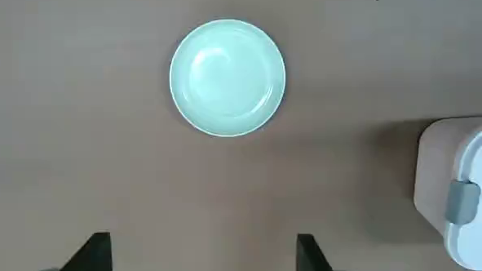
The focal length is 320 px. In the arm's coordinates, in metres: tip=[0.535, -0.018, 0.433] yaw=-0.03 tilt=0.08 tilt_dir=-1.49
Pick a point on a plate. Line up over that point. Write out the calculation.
Plate: pixel (227, 66)
Where the gripper would land: (219, 115)
Error right in the picture: about 0.014 m
Error up in the picture: about 0.086 m
Picture right, in the arm's axes = (cos(yaw), sin(yaw)) = (cos(-0.03), sin(-0.03)) = (1.000, -0.030)
Picture up, in the arm's axes = (-sin(yaw), cos(yaw)) = (0.030, 1.000)
Move = error right * picture right + error up * picture up = 0.014 * (1.000, -0.030) + 0.086 * (0.030, 1.000) = (0.017, 0.086) m
Target = tip + move = (0.535, -0.018) + (0.017, 0.086) = (0.552, 0.068) m
Length of the move = sqrt(0.017^2 + 0.086^2) = 0.088 m
Lined up before moving (within 0.02 m)? 0.088 >= 0.02, so no
